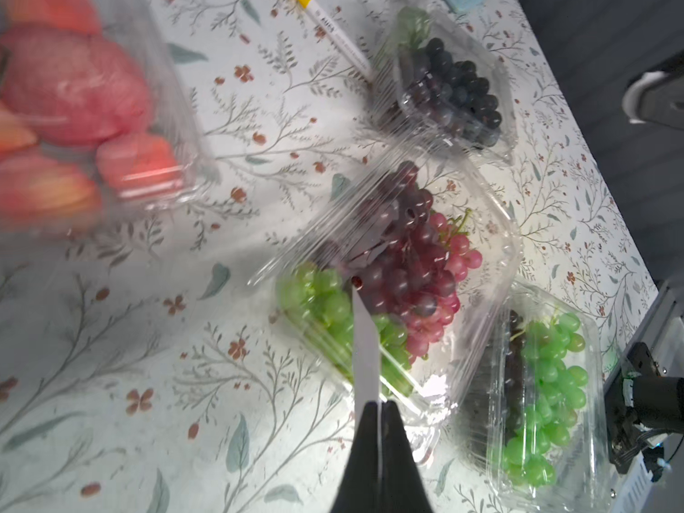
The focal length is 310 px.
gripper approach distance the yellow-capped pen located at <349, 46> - 33 centimetres
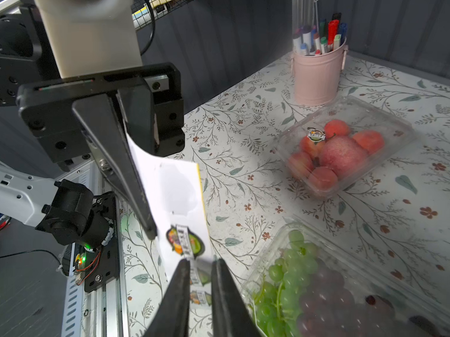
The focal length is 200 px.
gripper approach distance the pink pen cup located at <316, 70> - 38 centimetres
